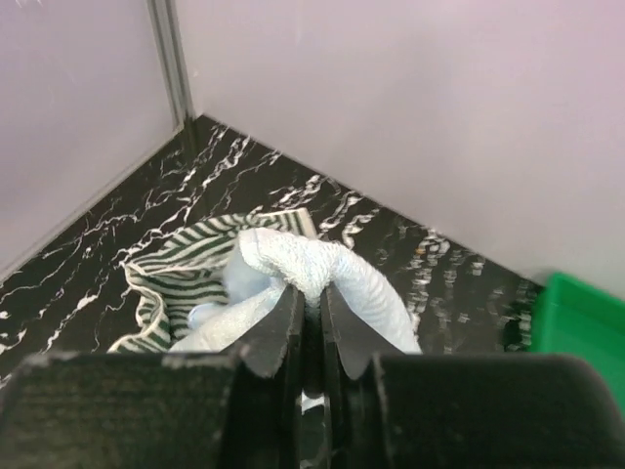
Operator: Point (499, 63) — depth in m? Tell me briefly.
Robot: Depth: 0.423 m.
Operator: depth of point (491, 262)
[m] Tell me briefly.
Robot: 0.655 m, roughly.
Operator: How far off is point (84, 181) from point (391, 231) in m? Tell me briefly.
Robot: Just about 0.515 m.
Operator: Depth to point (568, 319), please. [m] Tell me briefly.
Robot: Depth: 0.615 m.
